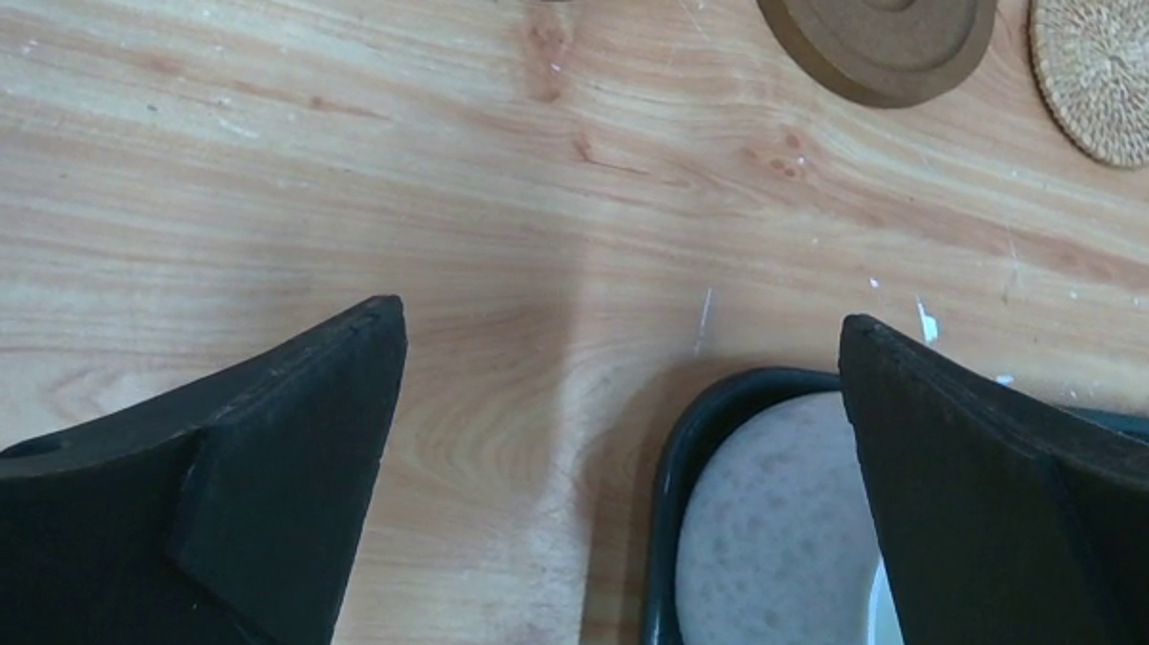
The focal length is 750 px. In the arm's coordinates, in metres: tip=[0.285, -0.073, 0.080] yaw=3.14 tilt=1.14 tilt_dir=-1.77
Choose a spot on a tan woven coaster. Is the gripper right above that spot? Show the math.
Tan woven coaster: pixel (1100, 33)
Going straight down, the gripper lands at: (526, 345)
Error right in the image ≈ 0.252 m
Error up in the image ≈ 0.147 m
Image right, in the arm's axes = (cos(yaw), sin(yaw)) = (cos(3.14), sin(3.14)) = (-1.000, 0.002)
Image up, in the arm's axes = (-sin(yaw), cos(yaw)) = (-0.002, -1.000)
Move = error right × image right + error up × image up = 0.252 × (-1.000, 0.002) + 0.147 × (-0.002, -1.000) = (-0.252, -0.146) m
Target = tip + move = (0.285, -0.073) + (-0.252, -0.146) = (0.033, -0.219) m
Length of the move = √((-0.252)² + (-0.146)²) = 0.291 m
Lined up (within 0.02 m)? 0.291 ≥ 0.02, so no
